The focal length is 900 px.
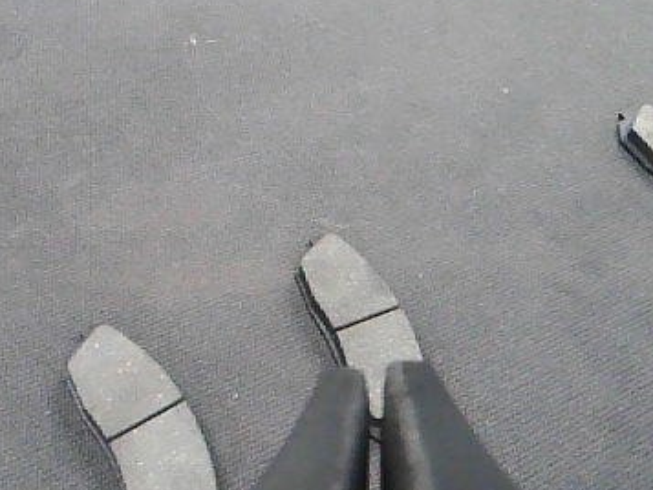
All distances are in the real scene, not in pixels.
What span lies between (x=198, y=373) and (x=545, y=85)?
0.261 metres

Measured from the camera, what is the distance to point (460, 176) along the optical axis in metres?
0.461

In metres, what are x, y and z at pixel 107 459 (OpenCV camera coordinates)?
(-0.084, 0.083, 0.361)

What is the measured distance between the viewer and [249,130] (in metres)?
0.472

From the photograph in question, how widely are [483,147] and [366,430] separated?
38.0cm

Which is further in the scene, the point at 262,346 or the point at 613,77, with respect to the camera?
the point at 613,77

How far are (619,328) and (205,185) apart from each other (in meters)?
0.208

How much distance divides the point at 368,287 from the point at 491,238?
0.247ft

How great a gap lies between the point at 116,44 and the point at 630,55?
300mm

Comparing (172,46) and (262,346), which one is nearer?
(262,346)

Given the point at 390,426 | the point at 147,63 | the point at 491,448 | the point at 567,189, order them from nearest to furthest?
the point at 390,426
the point at 491,448
the point at 567,189
the point at 147,63

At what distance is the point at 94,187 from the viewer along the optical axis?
0.444 meters

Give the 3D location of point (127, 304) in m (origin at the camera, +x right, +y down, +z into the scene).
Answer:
(-0.087, 0.026, 0.404)

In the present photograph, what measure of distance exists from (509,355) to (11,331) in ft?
0.702

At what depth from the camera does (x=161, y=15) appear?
1.724 feet

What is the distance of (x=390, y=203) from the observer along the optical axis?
0.448m

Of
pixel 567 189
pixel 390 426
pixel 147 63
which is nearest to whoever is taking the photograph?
pixel 390 426

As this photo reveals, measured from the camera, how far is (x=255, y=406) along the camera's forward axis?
37.8cm

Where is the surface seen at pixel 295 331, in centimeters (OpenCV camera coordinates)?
(-1.3, 3.8, 40.1)

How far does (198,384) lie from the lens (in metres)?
0.382

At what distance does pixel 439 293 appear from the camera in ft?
1.367

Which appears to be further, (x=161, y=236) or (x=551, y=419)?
(x=161, y=236)

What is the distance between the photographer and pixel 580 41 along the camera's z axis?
21.09 inches
